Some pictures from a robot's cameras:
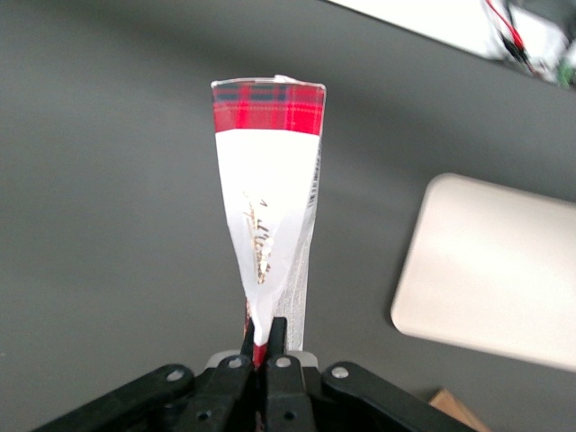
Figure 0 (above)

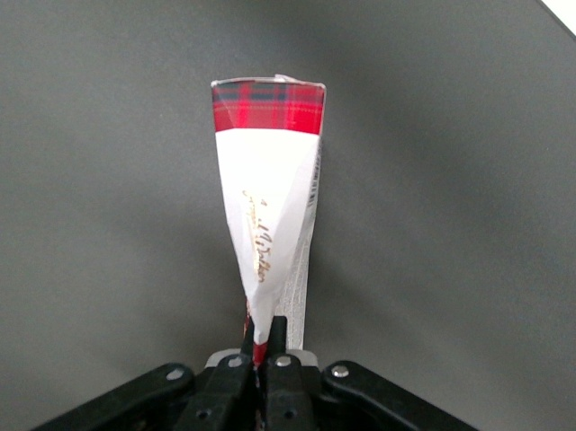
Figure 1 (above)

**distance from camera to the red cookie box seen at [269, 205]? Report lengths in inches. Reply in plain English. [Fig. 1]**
The range from the camera to the red cookie box seen at [269, 205] is 4.9 inches.

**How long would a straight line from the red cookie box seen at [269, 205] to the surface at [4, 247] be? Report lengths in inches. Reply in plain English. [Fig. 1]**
The distance separating the red cookie box seen at [269, 205] and the surface at [4, 247] is roughly 8.3 inches.

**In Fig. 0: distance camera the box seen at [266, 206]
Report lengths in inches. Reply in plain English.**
The box seen at [266, 206] sits 5.0 inches from the camera.

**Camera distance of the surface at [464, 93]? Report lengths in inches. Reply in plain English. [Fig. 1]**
The camera sees the surface at [464, 93] at a depth of 9.0 inches.

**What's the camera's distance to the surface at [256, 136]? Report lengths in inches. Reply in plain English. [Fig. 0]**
The distance from the camera to the surface at [256, 136] is 4.9 inches.

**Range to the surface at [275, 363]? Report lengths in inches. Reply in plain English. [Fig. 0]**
As far as I can tell, the surface at [275, 363] is 4.5 inches from the camera.

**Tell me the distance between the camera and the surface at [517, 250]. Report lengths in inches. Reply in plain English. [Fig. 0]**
The surface at [517, 250] appears at a camera distance of 22.1 inches.

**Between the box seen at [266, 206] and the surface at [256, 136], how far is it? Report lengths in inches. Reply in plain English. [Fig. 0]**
Going straight from the surface at [256, 136] to the box seen at [266, 206] covers 1.0 inches.

